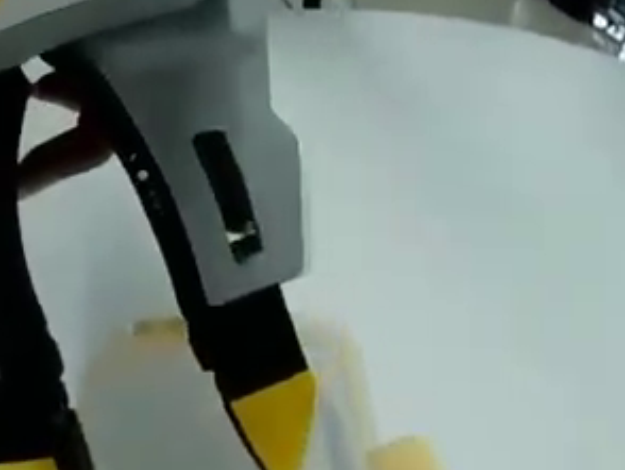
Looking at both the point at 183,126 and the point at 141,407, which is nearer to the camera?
the point at 183,126

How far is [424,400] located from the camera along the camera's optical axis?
0.227m

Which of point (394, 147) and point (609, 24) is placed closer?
point (394, 147)

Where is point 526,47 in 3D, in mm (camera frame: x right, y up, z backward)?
(322, 309, -605)

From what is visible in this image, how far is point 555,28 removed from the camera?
3062 millimetres

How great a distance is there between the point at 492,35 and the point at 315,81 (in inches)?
14.20

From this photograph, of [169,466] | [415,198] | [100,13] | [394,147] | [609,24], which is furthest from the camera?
[609,24]

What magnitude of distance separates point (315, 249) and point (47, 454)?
0.712ft

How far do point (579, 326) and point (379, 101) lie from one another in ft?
0.866

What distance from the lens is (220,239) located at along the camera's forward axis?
87 mm

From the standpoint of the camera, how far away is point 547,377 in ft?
0.799

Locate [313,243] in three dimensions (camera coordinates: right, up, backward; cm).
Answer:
(0.1, -0.5, -29.1)

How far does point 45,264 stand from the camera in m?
0.266

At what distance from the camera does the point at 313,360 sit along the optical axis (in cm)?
23.7

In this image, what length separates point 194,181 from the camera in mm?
82

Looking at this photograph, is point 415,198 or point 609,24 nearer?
point 415,198

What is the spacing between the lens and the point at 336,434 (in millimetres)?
211

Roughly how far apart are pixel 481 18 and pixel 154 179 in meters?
3.360

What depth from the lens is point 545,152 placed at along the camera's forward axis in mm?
406

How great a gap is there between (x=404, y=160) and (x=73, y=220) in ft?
0.838

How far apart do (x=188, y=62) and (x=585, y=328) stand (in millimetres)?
304

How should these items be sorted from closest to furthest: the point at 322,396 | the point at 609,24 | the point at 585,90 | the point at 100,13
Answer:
the point at 100,13 → the point at 322,396 → the point at 585,90 → the point at 609,24

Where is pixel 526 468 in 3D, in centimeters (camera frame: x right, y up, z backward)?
(12.1, -12.2, -20.5)
